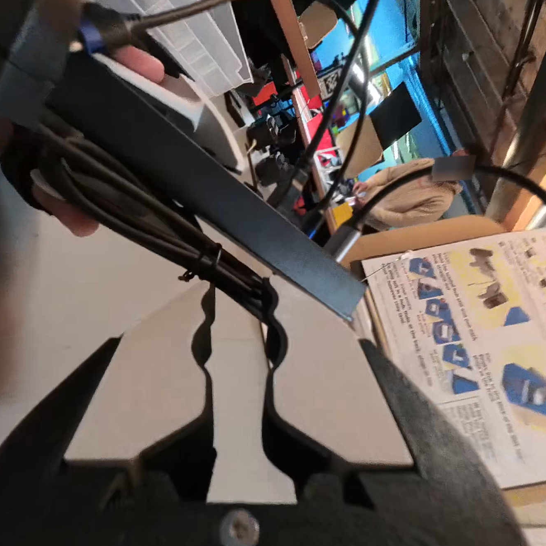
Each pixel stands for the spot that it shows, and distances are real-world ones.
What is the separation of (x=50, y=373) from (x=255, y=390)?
0.260m

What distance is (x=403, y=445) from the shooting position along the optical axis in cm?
6.8

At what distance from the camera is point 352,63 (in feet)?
0.483

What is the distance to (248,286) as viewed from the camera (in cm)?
13.2

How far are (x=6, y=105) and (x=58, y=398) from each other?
0.073m

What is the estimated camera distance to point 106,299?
229 mm

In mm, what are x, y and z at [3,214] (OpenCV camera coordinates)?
(-157, -32, 180)

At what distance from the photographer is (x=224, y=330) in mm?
374

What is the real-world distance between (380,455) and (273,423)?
0.022 meters

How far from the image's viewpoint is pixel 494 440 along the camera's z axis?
377mm

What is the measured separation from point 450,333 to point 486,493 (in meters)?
0.396

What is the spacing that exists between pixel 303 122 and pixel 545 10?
4.075 meters

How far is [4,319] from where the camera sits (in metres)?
0.160

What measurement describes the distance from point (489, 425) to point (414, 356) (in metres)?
0.105

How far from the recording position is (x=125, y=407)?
68 millimetres

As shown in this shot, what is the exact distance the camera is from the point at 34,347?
6.65 inches

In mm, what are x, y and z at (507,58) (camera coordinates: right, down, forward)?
(3377, -3079, 5604)

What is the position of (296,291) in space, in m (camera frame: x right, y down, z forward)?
(0.007, 0.008, 0.120)
